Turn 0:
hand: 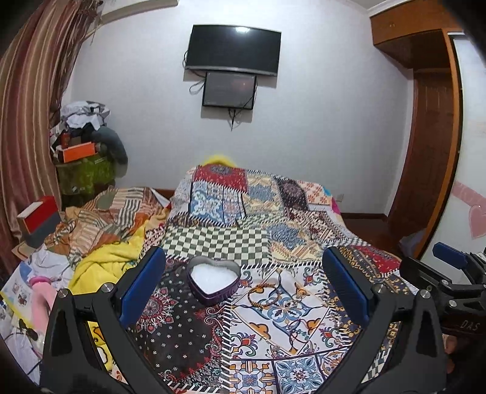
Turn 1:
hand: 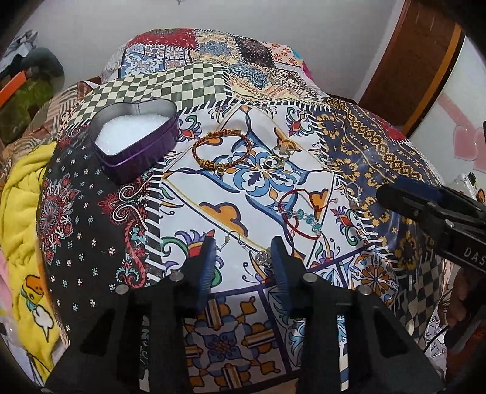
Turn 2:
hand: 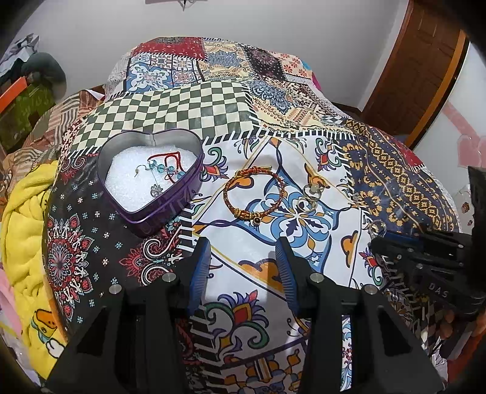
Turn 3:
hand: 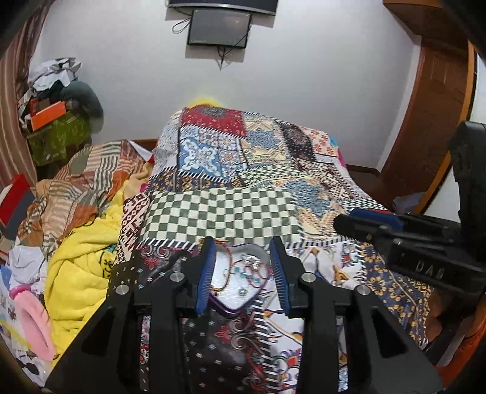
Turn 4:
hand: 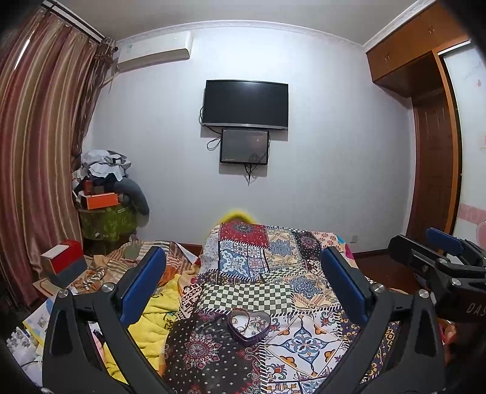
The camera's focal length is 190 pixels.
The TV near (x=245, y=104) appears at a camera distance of 145.0 centimeters.
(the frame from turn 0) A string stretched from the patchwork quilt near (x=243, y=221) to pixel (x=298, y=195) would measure 34.1 centimeters.
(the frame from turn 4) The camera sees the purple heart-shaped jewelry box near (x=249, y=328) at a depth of 34.2 centimeters.
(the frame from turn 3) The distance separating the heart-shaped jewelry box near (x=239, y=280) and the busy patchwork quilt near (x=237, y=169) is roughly 38.3 centimeters.
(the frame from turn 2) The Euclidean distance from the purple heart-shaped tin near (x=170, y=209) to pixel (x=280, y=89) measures 31.5 centimeters.
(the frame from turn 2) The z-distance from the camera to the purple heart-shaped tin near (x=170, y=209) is 13.5 centimeters.
